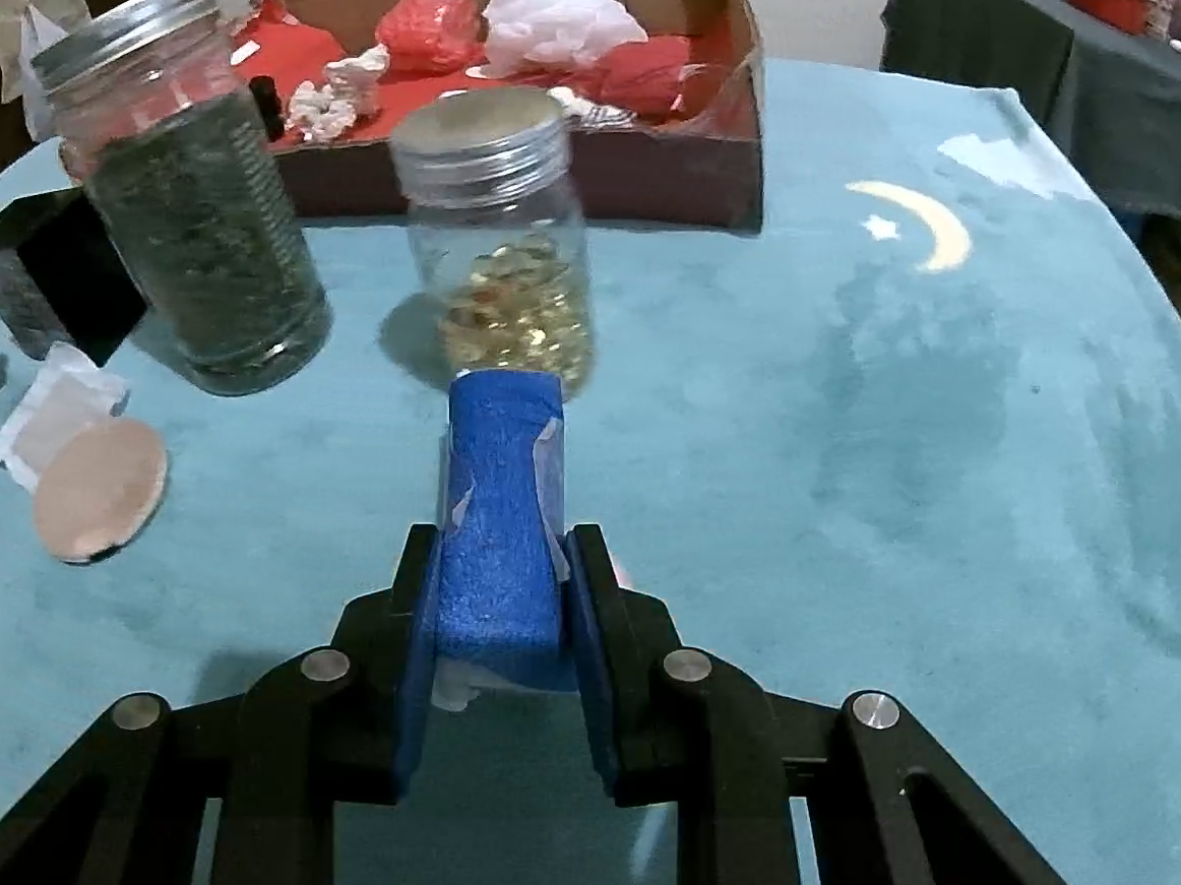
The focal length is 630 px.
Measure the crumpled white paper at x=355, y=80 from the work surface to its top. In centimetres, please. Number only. 5.0
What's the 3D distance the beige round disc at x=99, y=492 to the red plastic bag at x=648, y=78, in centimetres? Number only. 27.8
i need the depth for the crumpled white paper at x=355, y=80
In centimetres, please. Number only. 29.0
